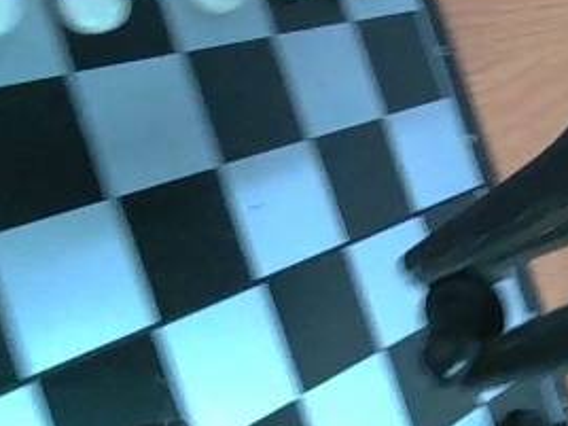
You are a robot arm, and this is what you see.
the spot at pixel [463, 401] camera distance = 0.26 meters
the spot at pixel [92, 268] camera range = 0.20 meters
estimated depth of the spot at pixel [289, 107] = 0.24 meters
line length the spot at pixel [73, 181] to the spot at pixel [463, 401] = 0.14 meters
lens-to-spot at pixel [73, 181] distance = 0.20 meters
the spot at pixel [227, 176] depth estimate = 0.22 meters
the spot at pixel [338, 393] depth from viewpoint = 0.23 meters
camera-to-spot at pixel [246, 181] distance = 0.22 meters
